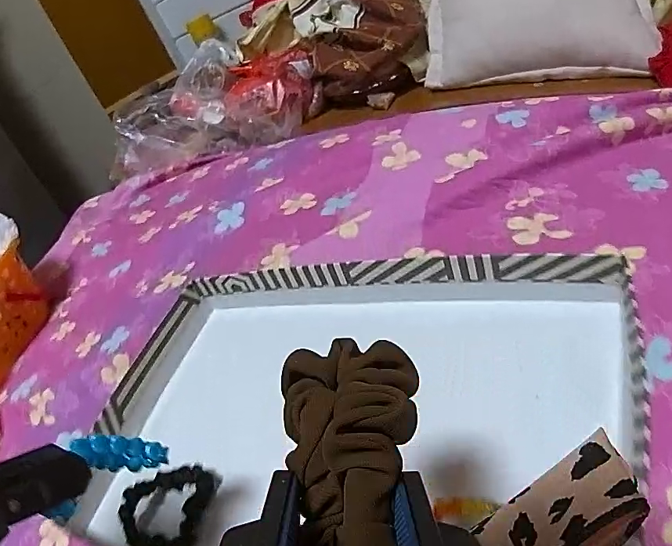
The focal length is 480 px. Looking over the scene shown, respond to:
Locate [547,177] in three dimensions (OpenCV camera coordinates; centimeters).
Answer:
(17.9, -8.8, 38.3)

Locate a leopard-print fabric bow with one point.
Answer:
(560, 512)

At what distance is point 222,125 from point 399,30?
0.366 meters

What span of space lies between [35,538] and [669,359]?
0.455 metres

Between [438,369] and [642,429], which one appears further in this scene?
[438,369]

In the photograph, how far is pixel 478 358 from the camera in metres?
0.265

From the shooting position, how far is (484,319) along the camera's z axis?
286 millimetres

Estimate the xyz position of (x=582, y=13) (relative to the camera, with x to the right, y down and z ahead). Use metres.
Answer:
(0.379, -0.432, 0.618)

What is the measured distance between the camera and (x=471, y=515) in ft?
0.622

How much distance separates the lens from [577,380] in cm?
22.9

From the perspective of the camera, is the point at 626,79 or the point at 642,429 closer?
the point at 642,429

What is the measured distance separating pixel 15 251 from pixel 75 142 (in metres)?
1.154

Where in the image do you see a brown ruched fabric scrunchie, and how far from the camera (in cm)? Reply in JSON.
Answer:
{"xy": [347, 403], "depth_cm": 12.5}

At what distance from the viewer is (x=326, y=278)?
0.338 m

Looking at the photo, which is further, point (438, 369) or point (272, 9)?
point (272, 9)

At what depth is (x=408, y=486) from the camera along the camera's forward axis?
0.103m

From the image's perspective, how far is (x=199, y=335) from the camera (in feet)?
1.275

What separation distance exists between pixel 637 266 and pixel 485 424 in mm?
157

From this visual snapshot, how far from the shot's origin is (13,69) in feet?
4.363
